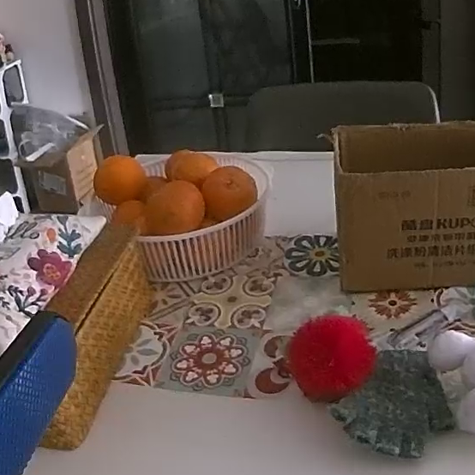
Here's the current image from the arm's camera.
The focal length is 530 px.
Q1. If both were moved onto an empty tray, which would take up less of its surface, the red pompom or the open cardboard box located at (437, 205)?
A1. The red pompom.

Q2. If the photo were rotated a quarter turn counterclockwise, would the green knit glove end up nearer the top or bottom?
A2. Top.

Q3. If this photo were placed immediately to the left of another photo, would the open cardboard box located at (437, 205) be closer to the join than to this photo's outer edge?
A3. Yes.

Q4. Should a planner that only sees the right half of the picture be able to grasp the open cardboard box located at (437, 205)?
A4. Yes.

